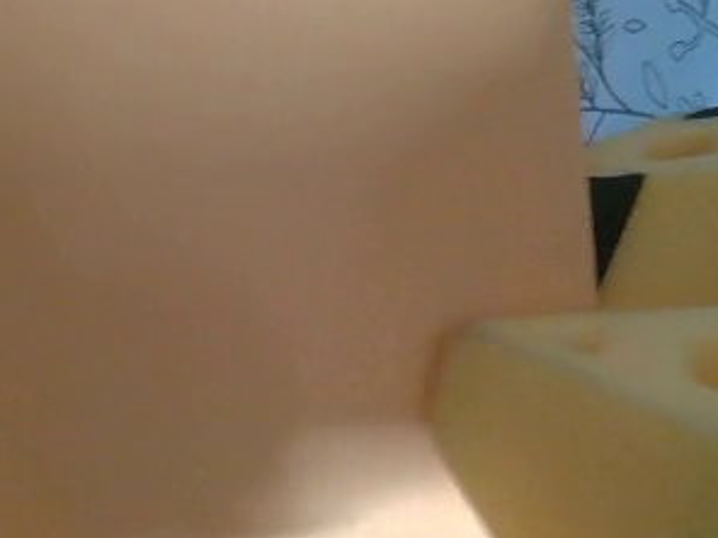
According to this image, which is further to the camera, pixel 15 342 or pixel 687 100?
pixel 687 100

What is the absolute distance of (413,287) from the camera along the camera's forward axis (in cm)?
11.7

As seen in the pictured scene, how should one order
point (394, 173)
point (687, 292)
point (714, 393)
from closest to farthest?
point (714, 393), point (394, 173), point (687, 292)

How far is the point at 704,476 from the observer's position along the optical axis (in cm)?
7.6

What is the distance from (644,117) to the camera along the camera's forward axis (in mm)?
167

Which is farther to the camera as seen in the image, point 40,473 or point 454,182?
point 454,182

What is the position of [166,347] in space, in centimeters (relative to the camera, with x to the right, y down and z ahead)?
(-2.0, 0.8, 9.6)

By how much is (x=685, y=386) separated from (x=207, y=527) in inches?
2.08

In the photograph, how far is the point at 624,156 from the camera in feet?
0.45

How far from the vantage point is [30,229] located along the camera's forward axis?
0.08m

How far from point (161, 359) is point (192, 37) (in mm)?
33

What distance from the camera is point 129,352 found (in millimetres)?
94

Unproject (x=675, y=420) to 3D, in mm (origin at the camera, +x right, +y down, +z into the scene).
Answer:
(25, 12, 79)

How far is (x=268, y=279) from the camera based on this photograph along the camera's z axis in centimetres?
10.4

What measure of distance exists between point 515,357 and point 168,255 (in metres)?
0.04

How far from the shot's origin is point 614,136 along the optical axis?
0.475 feet

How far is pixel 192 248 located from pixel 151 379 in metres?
0.01

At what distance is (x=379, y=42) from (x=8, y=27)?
4.5cm

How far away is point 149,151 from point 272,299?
2.3 cm

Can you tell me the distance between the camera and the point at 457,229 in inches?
4.77

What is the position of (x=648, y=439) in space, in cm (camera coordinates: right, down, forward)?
(2.3, 1.4, 8.1)

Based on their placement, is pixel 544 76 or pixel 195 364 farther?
pixel 544 76

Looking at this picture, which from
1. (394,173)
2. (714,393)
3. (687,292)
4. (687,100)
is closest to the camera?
(714,393)
